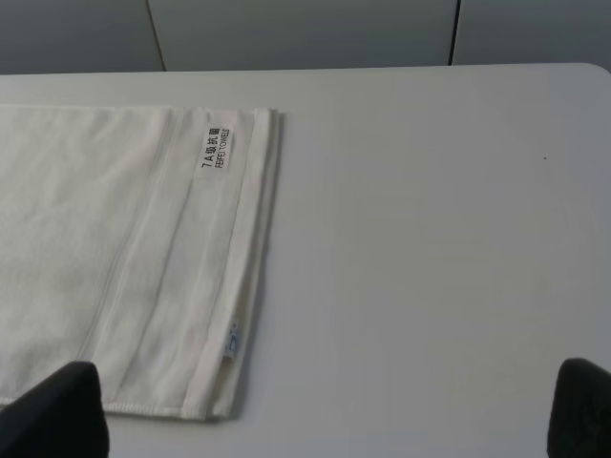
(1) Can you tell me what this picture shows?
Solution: A pale, folded towel with small labels lies on the left side of a plain light-grey surface, with dark gripper tips visible at the lower corners.
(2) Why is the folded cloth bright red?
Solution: The folded cloth isn't bright red; it's a pale off-white.
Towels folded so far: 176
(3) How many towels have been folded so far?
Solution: So far, 176 towels have been folded.
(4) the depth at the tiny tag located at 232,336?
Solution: 16.2 inches
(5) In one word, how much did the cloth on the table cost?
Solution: Unknown
